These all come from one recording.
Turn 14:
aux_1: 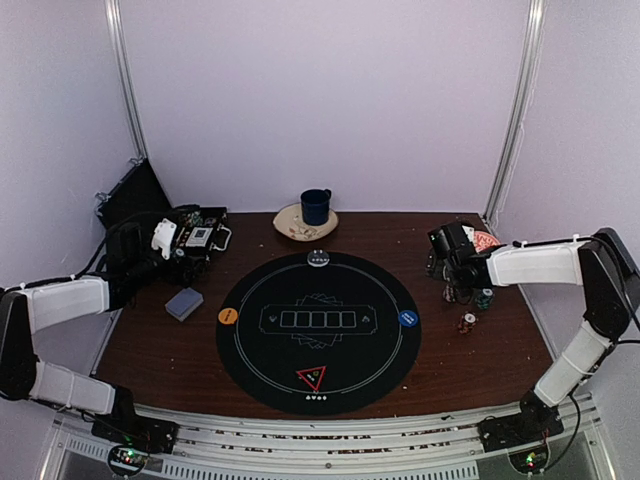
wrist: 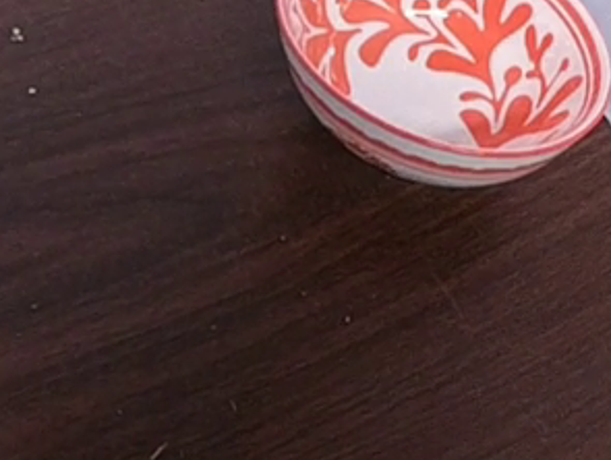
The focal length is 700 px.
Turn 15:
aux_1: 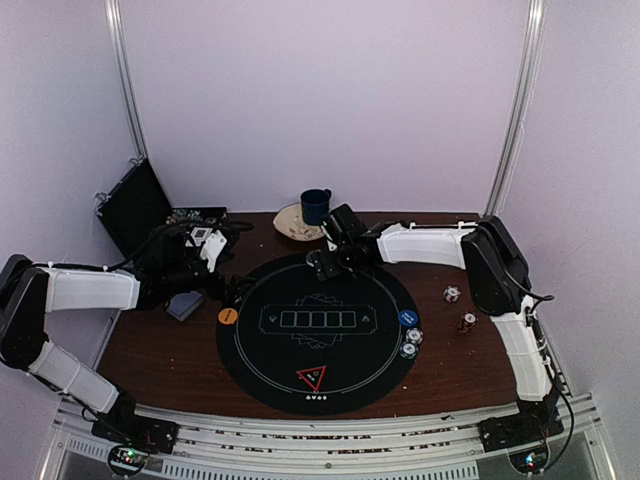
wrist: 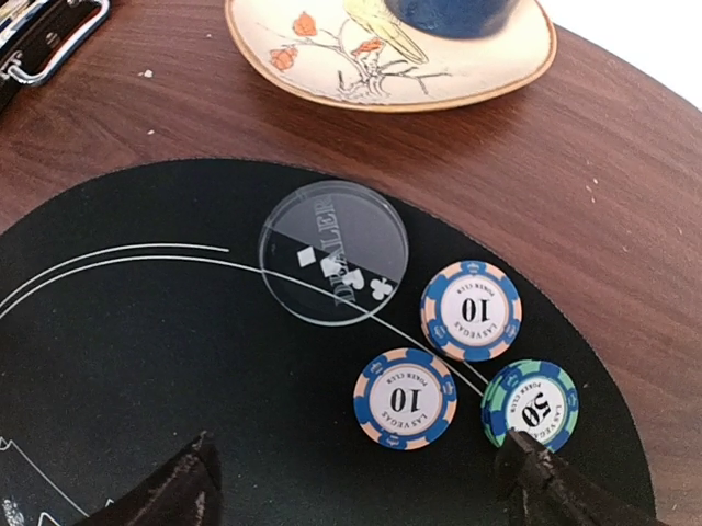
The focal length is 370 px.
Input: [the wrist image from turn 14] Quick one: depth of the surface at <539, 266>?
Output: Maybe 245mm.
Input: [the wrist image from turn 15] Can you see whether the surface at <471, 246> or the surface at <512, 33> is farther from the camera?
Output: It would be the surface at <512, 33>.
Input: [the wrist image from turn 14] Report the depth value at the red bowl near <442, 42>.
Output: Maybe 269mm.
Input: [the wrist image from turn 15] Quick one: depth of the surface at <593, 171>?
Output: Approximately 174mm.
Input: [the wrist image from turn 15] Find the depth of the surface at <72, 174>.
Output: I'd estimate 171mm.
